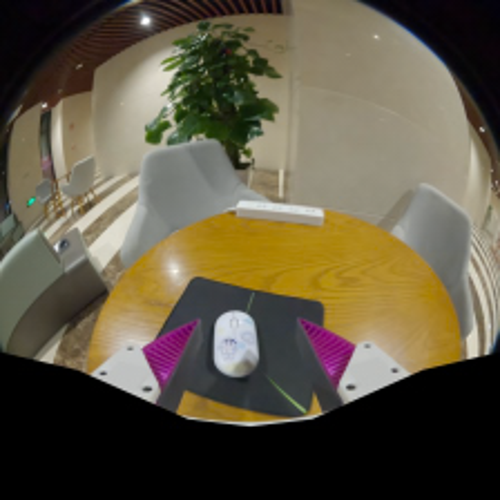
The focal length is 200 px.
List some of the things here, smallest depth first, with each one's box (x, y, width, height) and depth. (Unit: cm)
black mouse pad: [158, 277, 166, 140], 21.0 cm
white computer mouse: [212, 310, 47, 67], 22.3 cm
white power strip: [237, 201, 87, 24], 52.4 cm
gray chair: [121, 138, 147, 128], 99.1 cm

